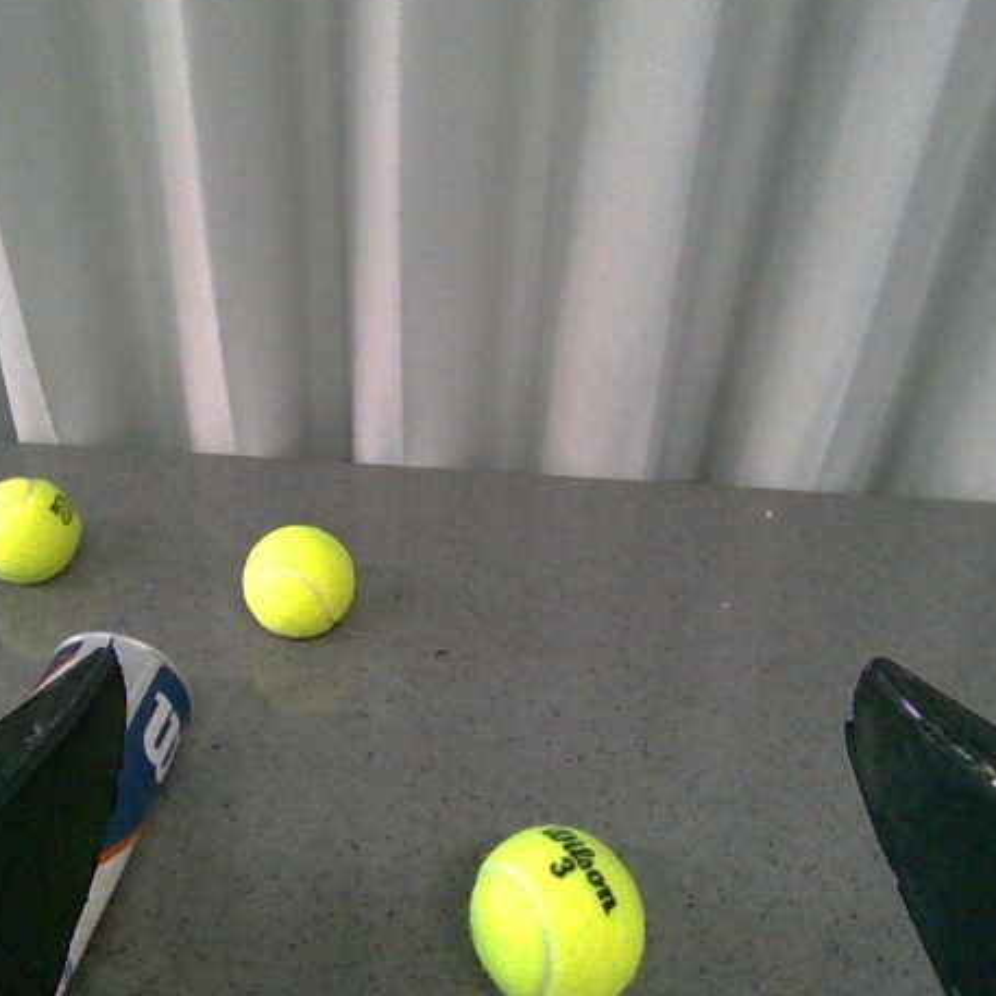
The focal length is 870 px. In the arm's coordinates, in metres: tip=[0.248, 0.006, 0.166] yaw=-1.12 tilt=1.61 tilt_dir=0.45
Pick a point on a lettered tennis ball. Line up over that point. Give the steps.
Lettered tennis ball: at (556, 909)
Going straight down, the gripper lands: below the picture
Offset right in the picture: about 0.043 m
Offset up in the picture: about 0.125 m
Picture right, in the arm's axes = (cos(yaw), sin(yaw)) = (cos(-1.12), sin(-1.12)) = (0.436, -0.900)
Picture up, in the arm's axes = (-sin(yaw), cos(yaw)) = (0.900, 0.436)
Move = offset right * picture right + offset up * picture up = 0.043 * (0.436, -0.900) + 0.125 * (0.900, 0.436) = (0.131, 0.016) m
Target = tip + move = (0.248, 0.006) + (0.131, 0.016) = (0.379, 0.022) m
Distance to move = sqrt(0.131^2 + 0.016^2) = 0.132 m
Lined up to begin with (within 0.02 m)? 0.132 >= 0.02, so no
